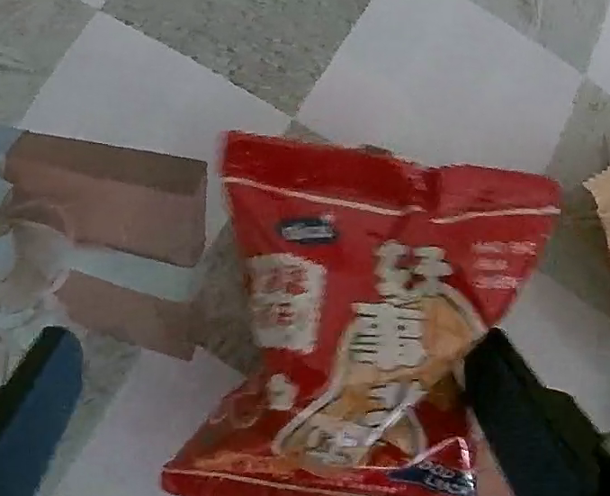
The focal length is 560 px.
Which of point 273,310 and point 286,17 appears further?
point 286,17

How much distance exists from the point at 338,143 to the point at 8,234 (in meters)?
0.09

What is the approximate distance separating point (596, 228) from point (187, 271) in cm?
11.2

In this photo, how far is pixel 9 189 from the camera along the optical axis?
0.14 meters

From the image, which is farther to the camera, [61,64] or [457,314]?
[61,64]

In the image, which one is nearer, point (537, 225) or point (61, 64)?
point (537, 225)

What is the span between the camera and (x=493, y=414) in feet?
0.32

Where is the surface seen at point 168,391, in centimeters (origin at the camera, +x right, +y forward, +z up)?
(-3.3, 13.2, -3.6)

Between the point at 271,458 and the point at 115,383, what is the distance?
2.09 inches

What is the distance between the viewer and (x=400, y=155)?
14.1 centimetres

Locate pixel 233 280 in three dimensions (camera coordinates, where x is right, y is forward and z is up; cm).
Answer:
(-1.7, 13.6, -0.8)

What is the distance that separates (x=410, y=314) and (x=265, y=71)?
79 mm

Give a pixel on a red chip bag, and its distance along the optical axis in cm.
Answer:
[361,340], 9.8 cm

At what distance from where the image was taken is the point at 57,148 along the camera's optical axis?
138mm

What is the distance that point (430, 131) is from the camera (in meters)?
0.14

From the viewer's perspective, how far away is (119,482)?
0.13m

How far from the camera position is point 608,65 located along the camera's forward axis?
14.8cm

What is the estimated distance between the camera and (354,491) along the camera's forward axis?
0.333 feet
